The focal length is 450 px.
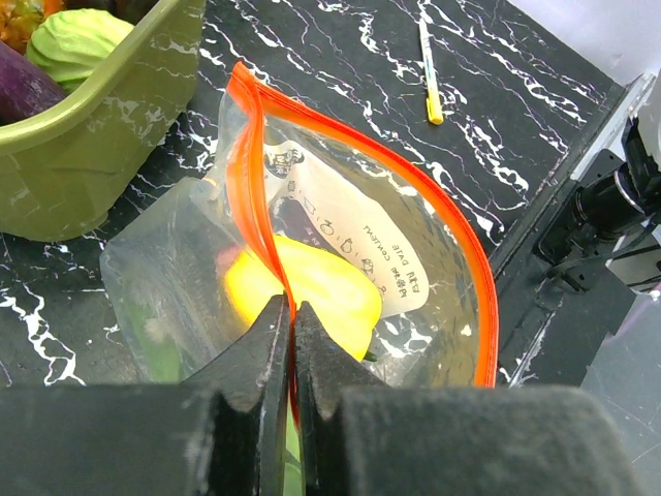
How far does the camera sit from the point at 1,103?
26.8 cm

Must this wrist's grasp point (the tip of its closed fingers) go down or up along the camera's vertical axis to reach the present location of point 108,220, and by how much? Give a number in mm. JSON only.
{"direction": "up", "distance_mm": 44}

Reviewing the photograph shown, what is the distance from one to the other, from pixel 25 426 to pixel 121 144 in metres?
0.312

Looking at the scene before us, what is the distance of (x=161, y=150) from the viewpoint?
411 millimetres

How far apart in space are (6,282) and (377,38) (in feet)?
1.560

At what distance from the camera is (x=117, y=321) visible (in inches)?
13.40

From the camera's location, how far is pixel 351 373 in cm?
8.5

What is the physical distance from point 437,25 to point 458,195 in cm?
25.8

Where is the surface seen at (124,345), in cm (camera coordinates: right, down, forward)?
(-16.0, 7.6, 33.5)

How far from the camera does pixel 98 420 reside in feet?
0.104

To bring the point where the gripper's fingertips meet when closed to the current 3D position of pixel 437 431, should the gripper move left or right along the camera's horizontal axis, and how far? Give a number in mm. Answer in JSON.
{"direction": "right", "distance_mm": 21}

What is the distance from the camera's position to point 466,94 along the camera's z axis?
1.818 feet

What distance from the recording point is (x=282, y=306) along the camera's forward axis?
132 mm

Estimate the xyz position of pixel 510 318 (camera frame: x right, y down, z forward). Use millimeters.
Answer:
(174, 69, 444)

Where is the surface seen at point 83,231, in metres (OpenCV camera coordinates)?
(-0.204, -0.013, 0.353)

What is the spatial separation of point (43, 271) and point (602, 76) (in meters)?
0.724

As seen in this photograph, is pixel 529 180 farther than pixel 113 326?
Yes

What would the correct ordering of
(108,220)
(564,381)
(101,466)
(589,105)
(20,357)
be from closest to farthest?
(101,466), (20,357), (108,220), (564,381), (589,105)

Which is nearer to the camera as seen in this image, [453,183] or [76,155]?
[76,155]

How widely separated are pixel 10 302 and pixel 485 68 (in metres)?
0.580

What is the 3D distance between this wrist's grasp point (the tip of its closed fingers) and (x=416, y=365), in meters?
0.275

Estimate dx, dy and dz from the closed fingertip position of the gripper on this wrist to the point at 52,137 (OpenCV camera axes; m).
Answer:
(-0.130, -0.077, 0.071)

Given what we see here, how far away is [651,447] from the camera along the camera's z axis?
16.92 inches

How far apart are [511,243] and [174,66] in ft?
1.203

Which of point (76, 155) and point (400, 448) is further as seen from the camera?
point (76, 155)

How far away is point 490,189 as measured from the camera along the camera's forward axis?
1.651 ft

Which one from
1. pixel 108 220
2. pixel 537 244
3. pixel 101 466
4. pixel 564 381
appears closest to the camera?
pixel 101 466
